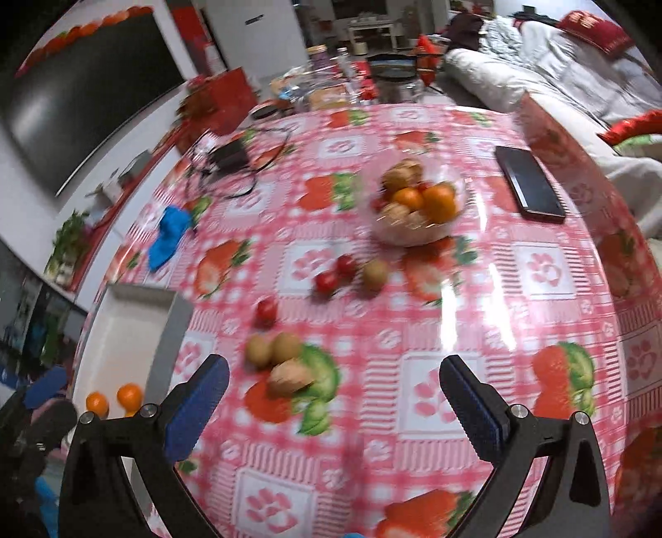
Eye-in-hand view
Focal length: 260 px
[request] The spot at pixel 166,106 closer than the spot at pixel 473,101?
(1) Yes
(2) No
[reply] 2
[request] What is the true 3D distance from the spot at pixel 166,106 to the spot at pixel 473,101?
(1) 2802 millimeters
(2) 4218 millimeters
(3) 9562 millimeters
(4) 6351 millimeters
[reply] 1
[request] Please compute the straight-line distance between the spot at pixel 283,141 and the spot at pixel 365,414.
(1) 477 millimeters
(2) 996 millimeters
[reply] 1
